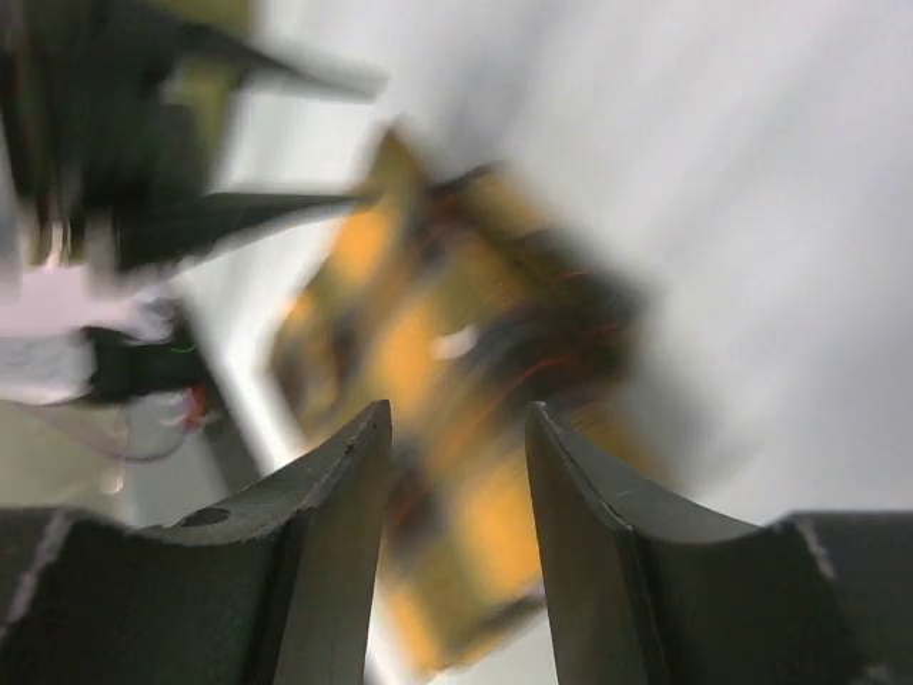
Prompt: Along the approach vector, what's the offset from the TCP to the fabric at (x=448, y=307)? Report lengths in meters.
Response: 0.125 m

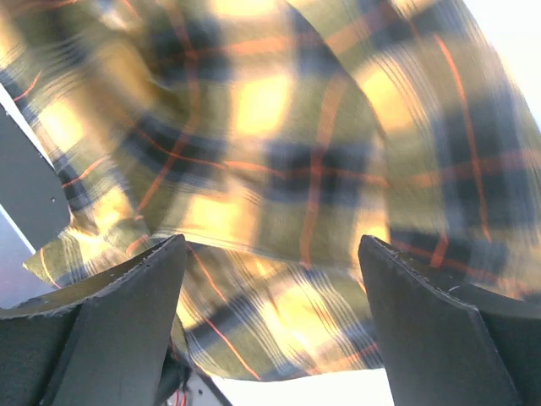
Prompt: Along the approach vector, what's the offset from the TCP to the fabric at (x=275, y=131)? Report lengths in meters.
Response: 0.129 m

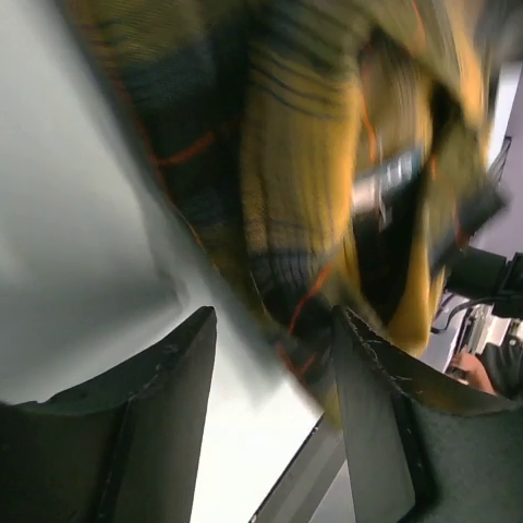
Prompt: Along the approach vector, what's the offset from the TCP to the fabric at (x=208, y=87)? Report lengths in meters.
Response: 0.021 m

